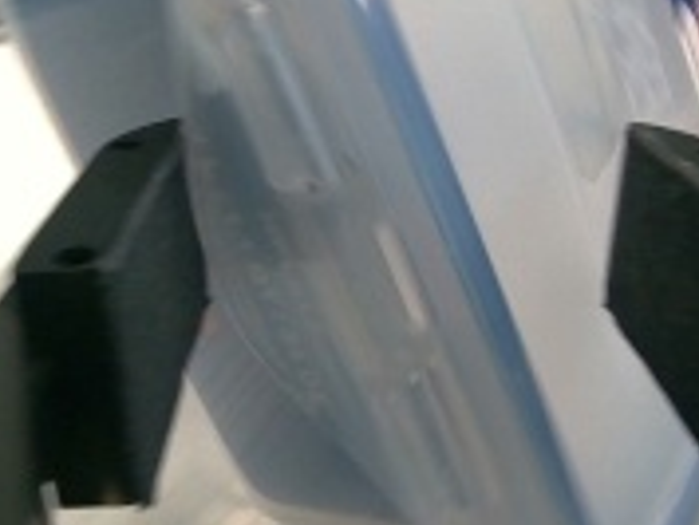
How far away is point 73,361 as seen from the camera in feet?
0.267

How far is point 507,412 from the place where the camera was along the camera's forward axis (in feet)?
0.378

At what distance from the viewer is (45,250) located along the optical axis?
8.3 cm

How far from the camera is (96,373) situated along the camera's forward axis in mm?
81

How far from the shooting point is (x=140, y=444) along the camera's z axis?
0.086m

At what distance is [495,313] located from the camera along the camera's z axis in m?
0.107

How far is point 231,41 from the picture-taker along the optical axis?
108 mm

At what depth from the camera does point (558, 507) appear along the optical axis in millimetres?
129

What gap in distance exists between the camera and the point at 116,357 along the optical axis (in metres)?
0.081
